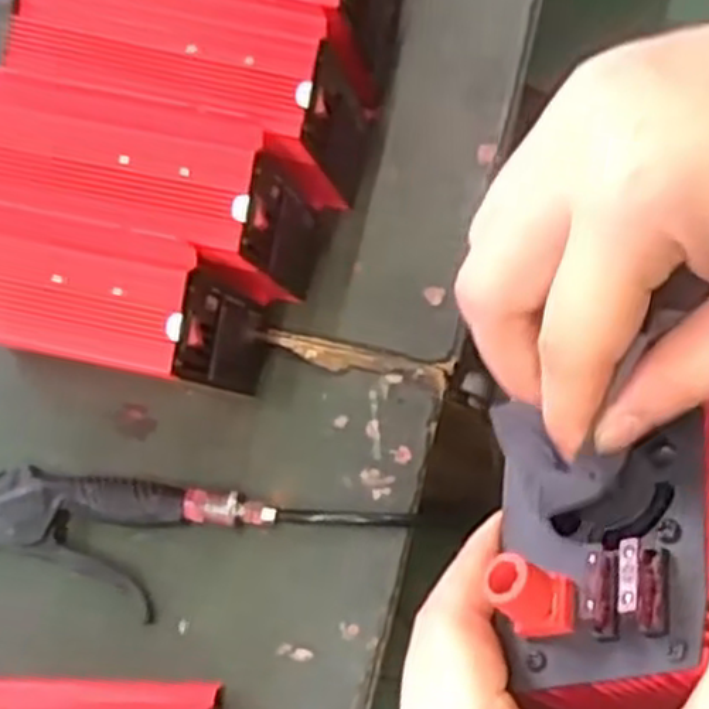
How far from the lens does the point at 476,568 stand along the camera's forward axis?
262mm

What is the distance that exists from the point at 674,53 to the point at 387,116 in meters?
0.484

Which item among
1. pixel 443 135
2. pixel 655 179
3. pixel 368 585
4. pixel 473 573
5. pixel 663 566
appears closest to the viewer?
pixel 655 179

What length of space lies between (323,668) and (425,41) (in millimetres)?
429

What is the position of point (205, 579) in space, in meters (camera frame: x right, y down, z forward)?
(-0.090, 0.139, 0.614)

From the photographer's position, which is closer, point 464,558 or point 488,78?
point 464,558

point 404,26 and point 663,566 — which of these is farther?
point 404,26

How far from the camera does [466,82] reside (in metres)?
0.707

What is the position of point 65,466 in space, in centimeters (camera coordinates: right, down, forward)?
(-18.0, 7.3, 65.5)

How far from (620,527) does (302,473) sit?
1.277ft

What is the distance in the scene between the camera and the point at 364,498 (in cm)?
61.5

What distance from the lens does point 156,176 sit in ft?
1.790

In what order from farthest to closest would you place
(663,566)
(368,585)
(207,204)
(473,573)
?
1. (368,585)
2. (207,204)
3. (473,573)
4. (663,566)

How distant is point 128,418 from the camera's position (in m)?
0.657

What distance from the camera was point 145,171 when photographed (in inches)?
21.58

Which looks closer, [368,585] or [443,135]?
[368,585]

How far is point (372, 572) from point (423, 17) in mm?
387

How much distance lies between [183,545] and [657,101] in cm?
46.8

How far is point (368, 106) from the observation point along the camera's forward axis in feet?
2.243

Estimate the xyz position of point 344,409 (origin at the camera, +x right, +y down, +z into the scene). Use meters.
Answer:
(-0.005, 0.037, 0.641)

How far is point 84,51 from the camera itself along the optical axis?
1.880 ft

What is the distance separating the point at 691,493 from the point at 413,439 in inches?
15.21

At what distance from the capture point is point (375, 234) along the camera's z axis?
0.685 m
